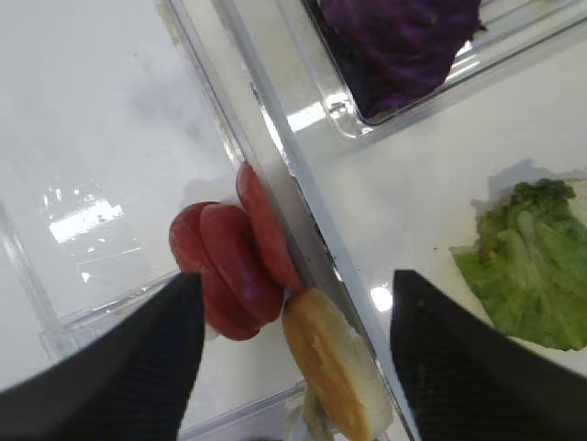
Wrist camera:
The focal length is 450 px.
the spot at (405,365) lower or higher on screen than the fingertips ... lower
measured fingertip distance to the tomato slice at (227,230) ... 121 millimeters
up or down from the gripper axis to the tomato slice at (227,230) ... down
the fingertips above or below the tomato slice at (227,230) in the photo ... below
